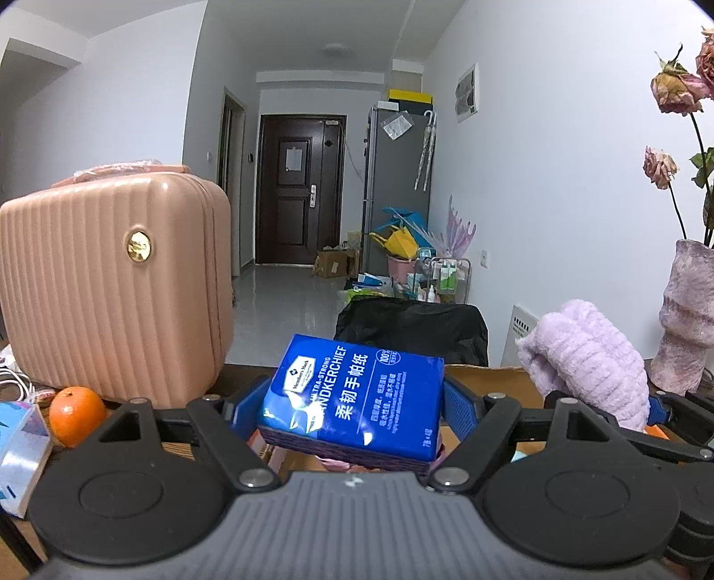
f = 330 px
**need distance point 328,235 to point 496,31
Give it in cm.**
352.2 cm

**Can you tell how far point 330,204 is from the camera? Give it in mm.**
4400 mm

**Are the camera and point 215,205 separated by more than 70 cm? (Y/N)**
N

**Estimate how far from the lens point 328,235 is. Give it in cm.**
452.8 cm

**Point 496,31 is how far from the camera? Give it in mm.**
1246 mm

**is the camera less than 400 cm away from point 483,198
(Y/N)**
Y

